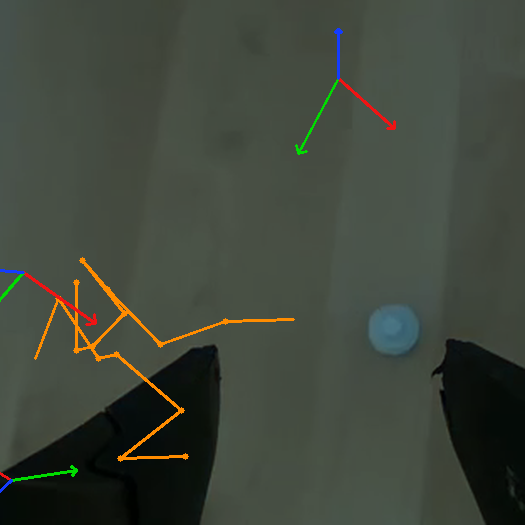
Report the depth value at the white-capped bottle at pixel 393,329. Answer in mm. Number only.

190

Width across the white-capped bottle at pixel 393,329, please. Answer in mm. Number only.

18

